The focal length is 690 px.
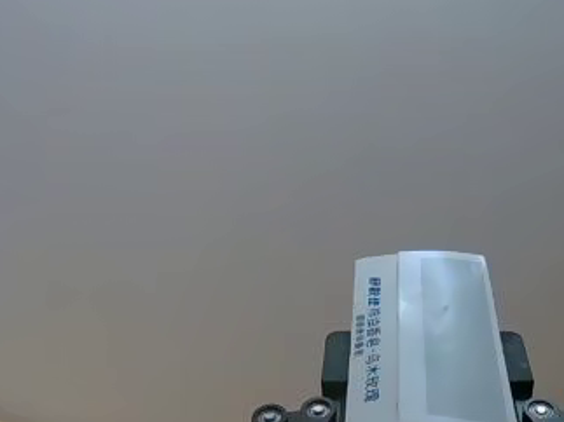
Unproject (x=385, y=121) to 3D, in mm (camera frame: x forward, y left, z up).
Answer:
(454, -69, 60)

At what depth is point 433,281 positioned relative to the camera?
0.540 ft

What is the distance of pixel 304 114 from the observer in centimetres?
47.1

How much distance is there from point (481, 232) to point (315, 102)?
0.142m

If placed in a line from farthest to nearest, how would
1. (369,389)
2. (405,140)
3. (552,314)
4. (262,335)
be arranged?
1. (262,335)
2. (405,140)
3. (552,314)
4. (369,389)

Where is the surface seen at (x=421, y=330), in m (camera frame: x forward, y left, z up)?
(0.154, -0.032, -0.027)

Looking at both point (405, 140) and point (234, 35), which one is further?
point (234, 35)

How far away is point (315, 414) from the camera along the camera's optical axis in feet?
0.490

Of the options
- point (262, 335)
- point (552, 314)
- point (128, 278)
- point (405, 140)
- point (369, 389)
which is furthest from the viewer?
point (128, 278)

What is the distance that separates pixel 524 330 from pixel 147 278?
26.7 cm

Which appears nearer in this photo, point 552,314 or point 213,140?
point 552,314

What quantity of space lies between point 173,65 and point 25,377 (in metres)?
0.263

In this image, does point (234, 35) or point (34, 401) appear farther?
point (34, 401)

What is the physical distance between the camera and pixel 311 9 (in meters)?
0.470

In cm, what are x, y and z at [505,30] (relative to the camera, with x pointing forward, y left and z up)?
(42.8, -14.3, 11.7)

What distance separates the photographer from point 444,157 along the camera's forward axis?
441 mm

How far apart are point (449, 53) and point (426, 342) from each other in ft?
1.071

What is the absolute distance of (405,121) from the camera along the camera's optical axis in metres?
0.449

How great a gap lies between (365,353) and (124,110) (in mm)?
399

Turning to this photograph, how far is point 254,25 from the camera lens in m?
0.484

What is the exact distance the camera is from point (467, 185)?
17.18 inches

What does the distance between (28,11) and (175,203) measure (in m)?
0.186

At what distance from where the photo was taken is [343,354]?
160mm
